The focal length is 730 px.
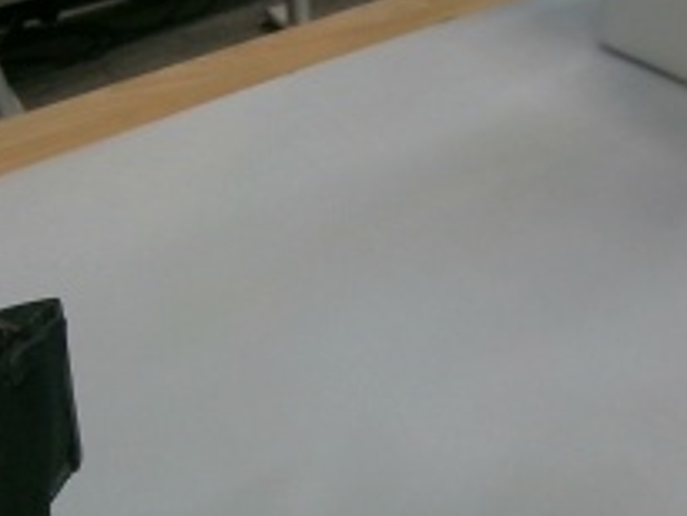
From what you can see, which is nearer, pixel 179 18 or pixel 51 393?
pixel 51 393

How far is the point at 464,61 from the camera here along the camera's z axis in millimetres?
434

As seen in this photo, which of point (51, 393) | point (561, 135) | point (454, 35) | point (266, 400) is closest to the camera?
point (51, 393)

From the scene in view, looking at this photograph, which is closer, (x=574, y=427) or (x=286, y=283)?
(x=574, y=427)

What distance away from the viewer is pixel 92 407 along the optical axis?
0.831ft

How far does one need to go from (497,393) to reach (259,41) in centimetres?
34.9

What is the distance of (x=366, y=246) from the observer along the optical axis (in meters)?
0.31

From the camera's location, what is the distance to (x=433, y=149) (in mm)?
366

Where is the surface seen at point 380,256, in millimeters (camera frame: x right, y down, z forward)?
(16, 0, 306)

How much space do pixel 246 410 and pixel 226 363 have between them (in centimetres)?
2.3

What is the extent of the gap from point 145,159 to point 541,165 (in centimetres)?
19.5

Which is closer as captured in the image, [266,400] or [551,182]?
[266,400]

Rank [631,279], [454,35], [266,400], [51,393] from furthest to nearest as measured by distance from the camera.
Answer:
[454,35]
[631,279]
[266,400]
[51,393]

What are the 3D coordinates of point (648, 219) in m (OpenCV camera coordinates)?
(0.134, -0.017, 0.316)

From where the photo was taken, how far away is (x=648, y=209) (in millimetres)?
322

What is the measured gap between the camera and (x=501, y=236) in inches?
12.29

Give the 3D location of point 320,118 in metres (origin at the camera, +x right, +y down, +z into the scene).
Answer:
(-0.012, -0.073, 0.393)

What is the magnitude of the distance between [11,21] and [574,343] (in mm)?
2078

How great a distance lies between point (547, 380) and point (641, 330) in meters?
0.04

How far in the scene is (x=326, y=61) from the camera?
0.44 meters

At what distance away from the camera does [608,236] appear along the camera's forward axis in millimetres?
309

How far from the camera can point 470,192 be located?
33.7 centimetres

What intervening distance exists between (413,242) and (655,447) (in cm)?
12.8
